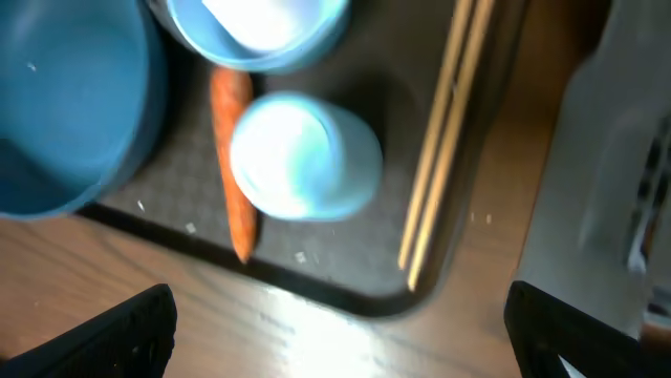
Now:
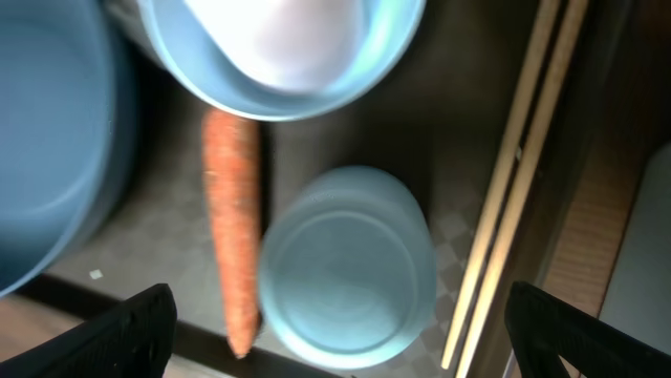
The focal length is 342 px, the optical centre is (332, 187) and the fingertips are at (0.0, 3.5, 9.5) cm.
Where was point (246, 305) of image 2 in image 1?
[245, 215]
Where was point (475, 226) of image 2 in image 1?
[419, 148]
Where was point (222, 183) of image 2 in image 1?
[225, 123]
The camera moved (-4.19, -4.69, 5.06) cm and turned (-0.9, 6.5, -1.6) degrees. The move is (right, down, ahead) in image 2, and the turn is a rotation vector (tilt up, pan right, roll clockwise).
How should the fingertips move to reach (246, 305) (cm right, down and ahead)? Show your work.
Match in image 1: (245, 215)
Lens distortion: small
Corrected for the turn = (245, 215) rotated by (0.9, -6.5, 1.6) degrees = (202, 207)
Shift in y = 207 − 305 = -98 px
Pixels from centre = 207 − 187 = 20 px
Depth = (focal length × move down − pixels from centre × move ahead) / shift = (342 × (-4.69) − 20 × 5.06) / (-98) = (-1603.98 − 101.2) / (-98) = -1705.18 / (-98) = 17.4 cm
Right of the camera = (x − centre x) × depth / focal length = (246 − 332) × 17.4 / 342 = -4.4 cm
Down from the camera = (y − centre y) × depth / focal length = (305 − 187) × 17.4 / 342 = 6.0 cm
Offset = (right, down, depth) − fingertips = (-4.4, 6.0, 17.4) − (0.0, 3.5, 9.5) = (-4.4, 2.5, 7.9) cm
Would the fingertips close on that exact spot? no
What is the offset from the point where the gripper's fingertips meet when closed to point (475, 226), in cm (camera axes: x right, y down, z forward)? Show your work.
Match in image 1: (419, 148)
Lens distortion: small
Corrected for the turn = (419, 148) rotated by (0.9, -6.5, 1.6) degrees = (380, 145)
Shift in x = 380 − 475 = -95 px
Pixels from centre = 380 − 332 = 48 px
Depth = (focal length × move right − pixels from centre × move ahead) / shift = (342 × (-4.19) − 48 × 5.06) / (-95) = (-1432.98 − 242.88) / (-95) = -1675.86 / (-95) = 17.6 cm
Right of the camera = (x − centre x) × depth / focal length = (475 − 332) × 17.6 / 342 = 7.4 cm
Down from the camera = (y − centre y) × depth / focal length = (226 − 187) × 17.6 / 342 = 2.0 cm
Offset = (right, down, depth) − fingertips = (7.4, 2.0, 17.6) − (0.0, 3.5, 9.5) = (7.4, -1.5, 8.1) cm
Would the fingertips close on that exact spot? no
